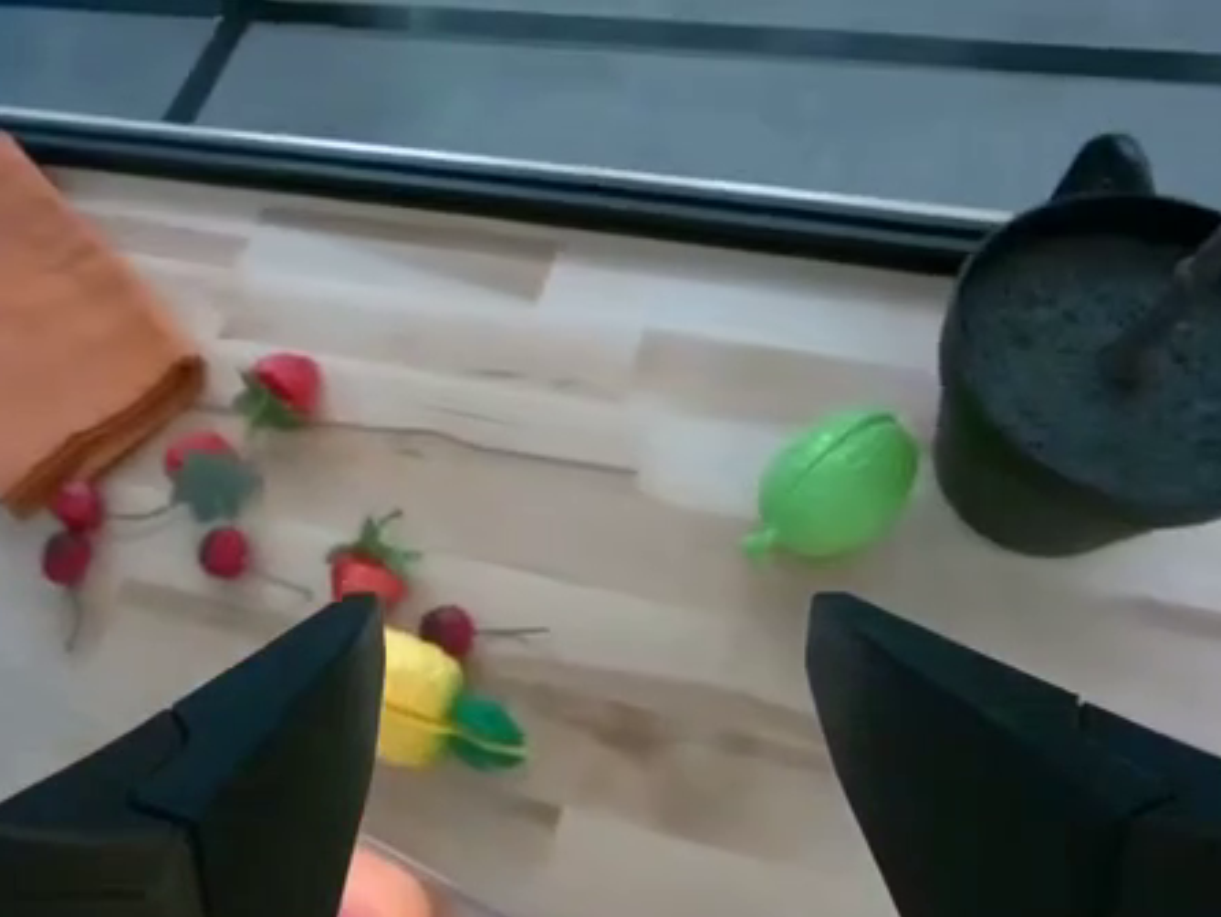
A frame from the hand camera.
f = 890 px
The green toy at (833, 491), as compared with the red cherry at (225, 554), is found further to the right in the image.
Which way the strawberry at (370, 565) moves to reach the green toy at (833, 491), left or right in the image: right.
